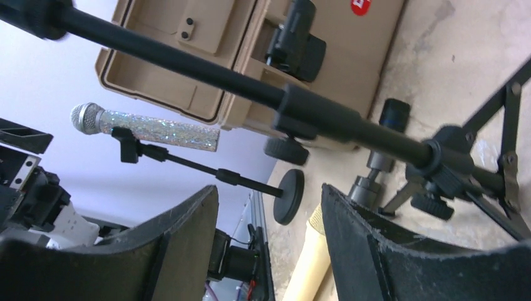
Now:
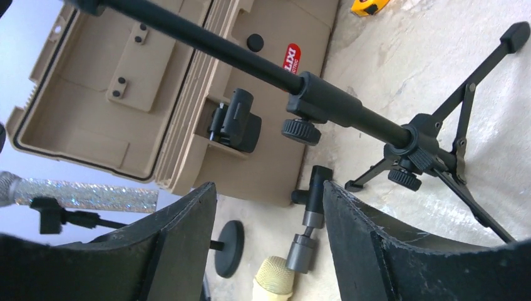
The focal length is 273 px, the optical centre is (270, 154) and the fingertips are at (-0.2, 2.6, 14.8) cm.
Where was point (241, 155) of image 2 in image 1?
[300, 85]
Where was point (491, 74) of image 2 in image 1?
out of view
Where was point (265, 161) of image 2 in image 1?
[329, 92]
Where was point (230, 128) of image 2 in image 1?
[286, 42]
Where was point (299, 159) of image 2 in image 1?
[373, 89]
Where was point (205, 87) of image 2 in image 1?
[264, 5]
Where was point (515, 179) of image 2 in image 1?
out of view
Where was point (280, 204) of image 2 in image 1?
[344, 148]
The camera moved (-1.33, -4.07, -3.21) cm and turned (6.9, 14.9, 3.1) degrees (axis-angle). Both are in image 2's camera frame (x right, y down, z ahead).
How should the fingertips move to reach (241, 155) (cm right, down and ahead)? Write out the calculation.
Same point in image 1: (300, 85)
Lens distortion: small
Corrected for the turn = (300, 85) rotated by (-6.9, -14.9, -3.1) degrees = (226, 119)
Parallax in y = 119 − 155 = -36 px
Pixels from centre = 119 − 154 = -35 px
Depth = (focal length × move down − pixels from centre × move ahead) ÷ parallax = (273 × (-4.07) − (-35) × (-3.21)) ÷ (-36) = (-1111.11 − 112.35) ÷ (-36) = -1223.46 ÷ (-36) = 34.0 cm
Right of the camera = (x − centre x) × depth ÷ focal length = (241 − 270) × 34.0 ÷ 273 = -3.6 cm
Down from the camera = (y − centre y) × depth ÷ focal length = (155 − 154) × 34.0 ÷ 273 = 0.1 cm
From the fingertips = (right, down, depth) − fingertips = (-3.6, 0.1, 34.0) − (-0.2, 2.6, 14.8) = (-3.4, -2.5, 19.2) cm
Is that point where the fingertips would close? no
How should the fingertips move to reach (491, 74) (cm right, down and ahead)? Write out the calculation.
Same point in image 1: out of view, so can't triangulate
Depth by eye ≈ 21.4 cm
Right of the camera ≈ 17.6 cm
Down from the camera ≈ -6.3 cm
From the fingertips = (right, down, depth) − fingertips = (17.6, -6.3, 21.4) − (-0.2, 2.6, 14.8) = (17.8, -8.9, 6.6) cm
Is that point where the fingertips would close? no
